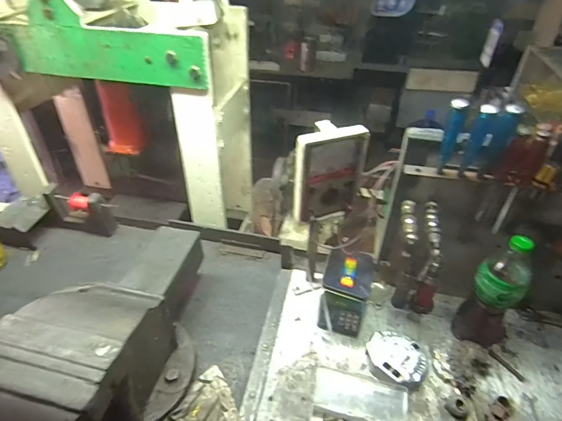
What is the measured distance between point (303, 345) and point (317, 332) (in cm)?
4.3

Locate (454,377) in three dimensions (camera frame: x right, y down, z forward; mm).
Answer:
(320, 309, 708)

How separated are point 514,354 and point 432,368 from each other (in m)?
0.174

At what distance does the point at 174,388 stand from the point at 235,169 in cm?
87.8

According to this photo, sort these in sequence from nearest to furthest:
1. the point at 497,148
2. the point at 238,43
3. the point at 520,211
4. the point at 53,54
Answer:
the point at 497,148 → the point at 520,211 → the point at 53,54 → the point at 238,43

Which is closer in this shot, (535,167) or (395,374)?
(535,167)

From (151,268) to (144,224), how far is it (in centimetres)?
61.3

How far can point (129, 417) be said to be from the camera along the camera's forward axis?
2.024 ft

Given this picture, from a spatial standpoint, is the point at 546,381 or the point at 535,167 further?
the point at 546,381

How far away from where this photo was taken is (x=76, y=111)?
1.408 metres

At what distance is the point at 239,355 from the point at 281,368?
0.107 m

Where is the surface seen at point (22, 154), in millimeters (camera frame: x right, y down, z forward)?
(-851, -185, 1191)

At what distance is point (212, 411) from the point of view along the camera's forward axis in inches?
27.19

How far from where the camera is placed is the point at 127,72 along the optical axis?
3.034ft

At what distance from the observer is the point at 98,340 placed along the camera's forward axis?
1.703ft

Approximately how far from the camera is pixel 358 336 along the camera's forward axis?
0.798 metres

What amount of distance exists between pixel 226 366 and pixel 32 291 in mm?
582

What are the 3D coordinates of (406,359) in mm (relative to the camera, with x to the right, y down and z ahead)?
(237, 284, 724)

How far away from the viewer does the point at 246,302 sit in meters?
0.929

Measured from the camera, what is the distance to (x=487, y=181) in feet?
2.097

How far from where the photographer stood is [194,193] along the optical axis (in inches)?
44.31

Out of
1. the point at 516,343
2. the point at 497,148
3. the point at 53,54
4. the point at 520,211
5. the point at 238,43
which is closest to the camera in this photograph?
the point at 497,148
